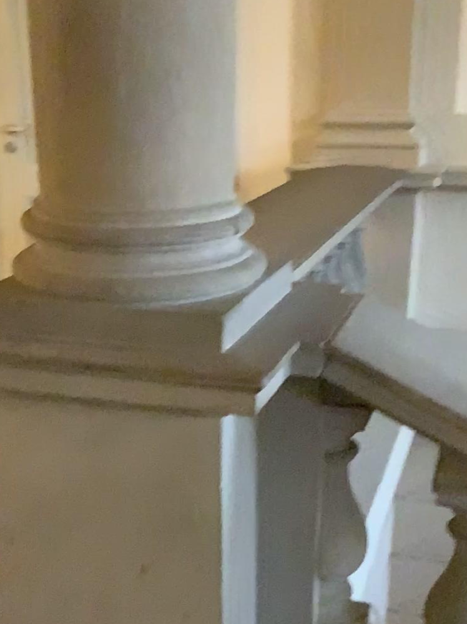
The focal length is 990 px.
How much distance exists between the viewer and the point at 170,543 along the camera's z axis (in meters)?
1.76

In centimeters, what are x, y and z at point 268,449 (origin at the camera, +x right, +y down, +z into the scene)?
(7, 26, 187)

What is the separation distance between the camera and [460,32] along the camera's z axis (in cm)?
414

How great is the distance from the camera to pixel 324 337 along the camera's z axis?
6.00 feet

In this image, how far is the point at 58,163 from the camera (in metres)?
1.71

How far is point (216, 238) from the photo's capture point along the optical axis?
1.75 meters

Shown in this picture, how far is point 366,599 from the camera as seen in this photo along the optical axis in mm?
2251

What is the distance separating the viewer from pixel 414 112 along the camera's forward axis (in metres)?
4.23

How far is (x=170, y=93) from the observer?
167cm

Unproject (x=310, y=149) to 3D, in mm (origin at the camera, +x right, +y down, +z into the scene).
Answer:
(334, -699, 4360)

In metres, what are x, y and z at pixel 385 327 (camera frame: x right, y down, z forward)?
(0.29, 0.03, 1.87)

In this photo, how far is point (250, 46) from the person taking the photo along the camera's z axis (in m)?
4.32
